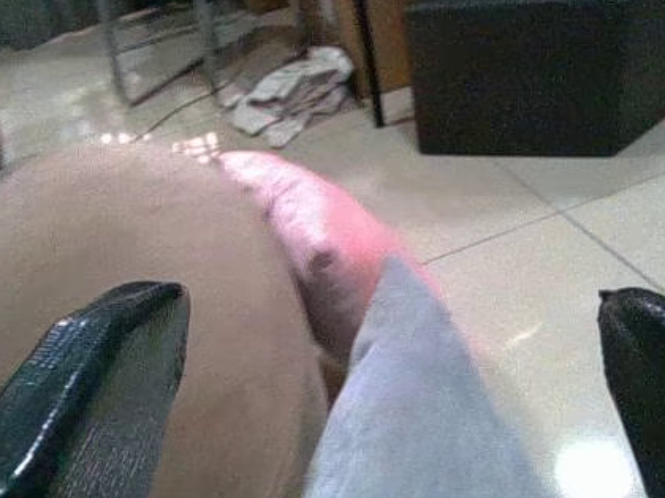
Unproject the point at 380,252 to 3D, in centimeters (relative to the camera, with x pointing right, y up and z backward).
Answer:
(4.8, -0.3, -64.1)

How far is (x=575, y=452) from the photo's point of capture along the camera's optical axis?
72.3 cm

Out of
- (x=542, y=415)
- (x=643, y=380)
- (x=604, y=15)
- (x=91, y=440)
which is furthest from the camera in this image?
(x=604, y=15)

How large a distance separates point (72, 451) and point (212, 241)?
1.556 feet

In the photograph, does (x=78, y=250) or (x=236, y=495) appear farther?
(x=78, y=250)

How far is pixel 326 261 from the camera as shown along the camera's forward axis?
1.898ft

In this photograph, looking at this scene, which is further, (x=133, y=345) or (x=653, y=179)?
(x=653, y=179)

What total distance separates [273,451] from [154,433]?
0.320 metres

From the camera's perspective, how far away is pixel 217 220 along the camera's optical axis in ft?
1.850

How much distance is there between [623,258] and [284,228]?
0.567 meters

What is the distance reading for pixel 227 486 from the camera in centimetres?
37.1

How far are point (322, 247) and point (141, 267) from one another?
0.161m

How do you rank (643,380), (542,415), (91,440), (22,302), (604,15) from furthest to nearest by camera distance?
(604,15)
(542,415)
(22,302)
(643,380)
(91,440)

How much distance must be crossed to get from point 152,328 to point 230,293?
15.65 inches

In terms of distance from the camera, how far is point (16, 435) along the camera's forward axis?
6.3 cm

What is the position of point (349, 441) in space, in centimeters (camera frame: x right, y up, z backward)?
(1.0, -11.0, -37.2)

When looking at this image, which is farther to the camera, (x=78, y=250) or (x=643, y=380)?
(x=78, y=250)

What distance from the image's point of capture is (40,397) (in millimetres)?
67

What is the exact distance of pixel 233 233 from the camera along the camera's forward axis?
1.820 ft

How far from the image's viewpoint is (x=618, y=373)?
0.100 metres

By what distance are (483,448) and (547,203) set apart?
74.0cm

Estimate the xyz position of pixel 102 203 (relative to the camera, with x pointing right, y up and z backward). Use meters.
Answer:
(-0.205, 0.041, -0.582)

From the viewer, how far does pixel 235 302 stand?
47.6cm
